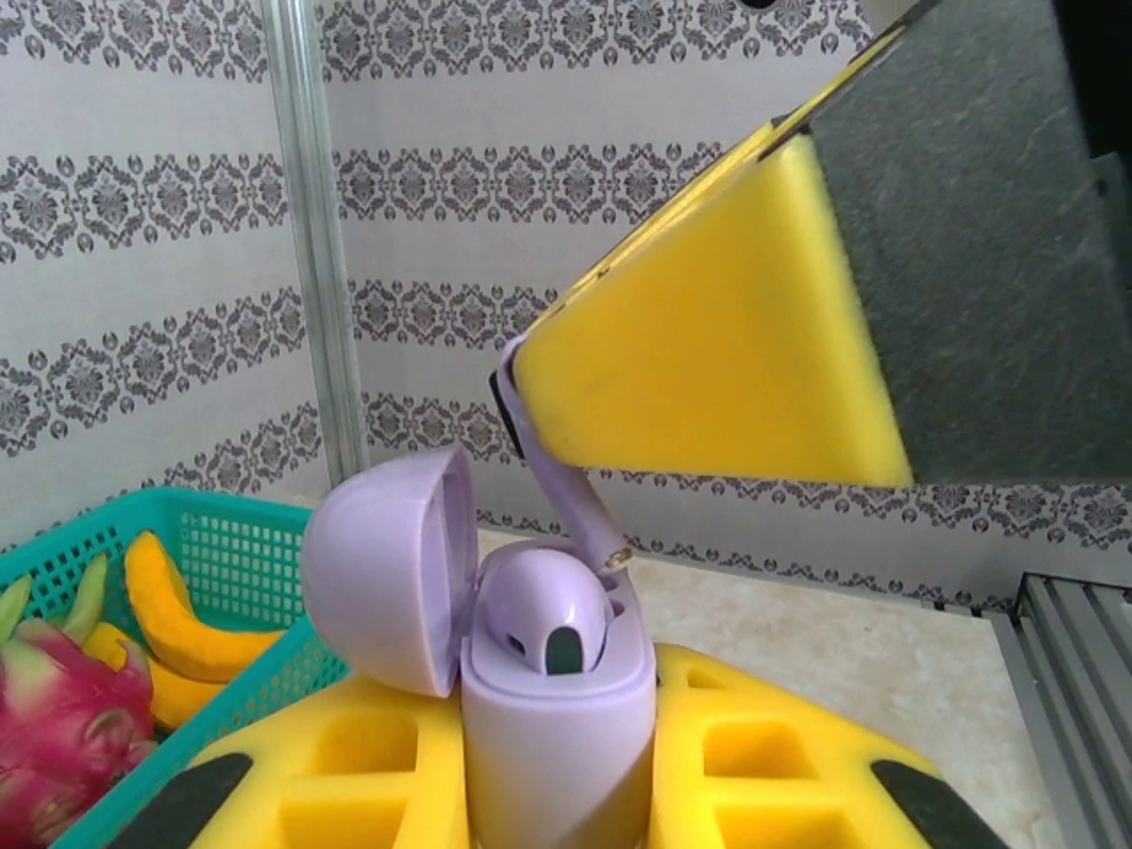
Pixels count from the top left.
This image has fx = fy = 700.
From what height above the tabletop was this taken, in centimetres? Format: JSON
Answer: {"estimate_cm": 36.6}
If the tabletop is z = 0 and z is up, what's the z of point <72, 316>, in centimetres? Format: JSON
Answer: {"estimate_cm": 25.4}
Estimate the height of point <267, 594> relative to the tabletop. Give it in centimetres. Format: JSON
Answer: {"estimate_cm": 3.5}
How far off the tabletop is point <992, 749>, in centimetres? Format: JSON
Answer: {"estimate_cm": 0.0}
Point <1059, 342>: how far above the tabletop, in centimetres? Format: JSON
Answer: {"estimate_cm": 34.8}
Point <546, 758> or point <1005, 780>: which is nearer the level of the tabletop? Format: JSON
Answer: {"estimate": "point <1005, 780>"}
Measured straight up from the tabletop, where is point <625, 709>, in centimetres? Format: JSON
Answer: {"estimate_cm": 31.8}
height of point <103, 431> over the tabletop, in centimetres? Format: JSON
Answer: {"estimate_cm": 15.8}
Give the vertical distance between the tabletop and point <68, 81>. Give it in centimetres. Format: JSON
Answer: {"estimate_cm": 42.0}
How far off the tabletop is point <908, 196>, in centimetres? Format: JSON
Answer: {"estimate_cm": 36.2}
